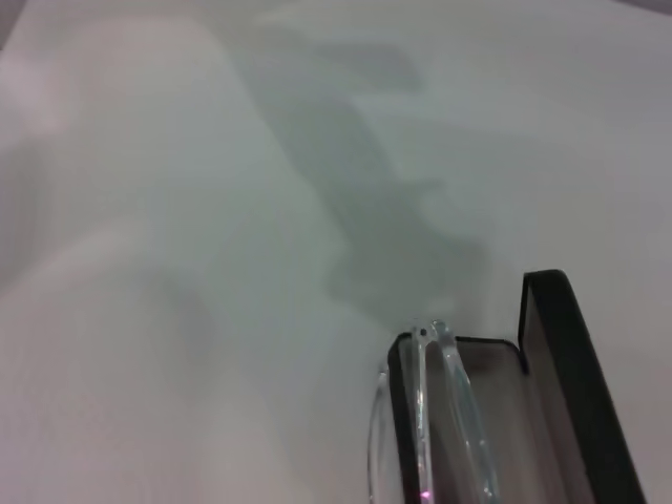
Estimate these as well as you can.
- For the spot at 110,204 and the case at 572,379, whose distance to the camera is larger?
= spot at 110,204
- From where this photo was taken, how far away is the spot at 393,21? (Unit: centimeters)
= 51.1
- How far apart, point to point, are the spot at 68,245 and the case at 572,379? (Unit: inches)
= 9.2
